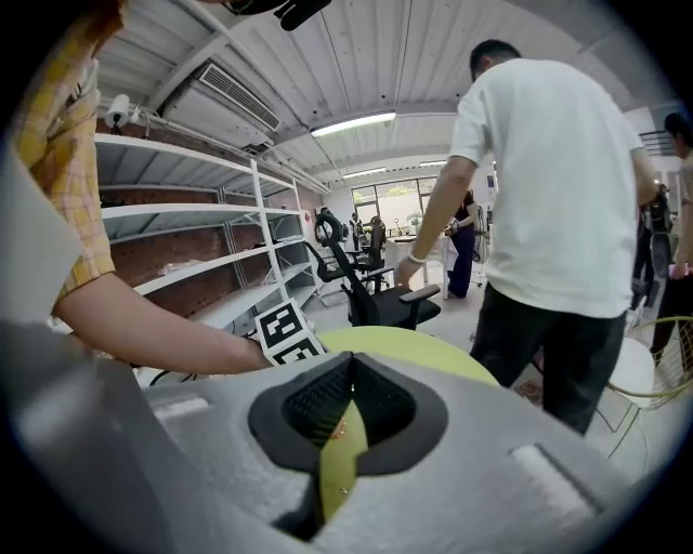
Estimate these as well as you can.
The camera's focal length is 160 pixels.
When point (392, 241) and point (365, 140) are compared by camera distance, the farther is point (365, 140).
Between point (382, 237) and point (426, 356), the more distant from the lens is point (382, 237).
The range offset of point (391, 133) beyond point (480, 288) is 2.6ft.
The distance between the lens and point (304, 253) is 9.1ft.
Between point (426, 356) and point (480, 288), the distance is 7.6ft.
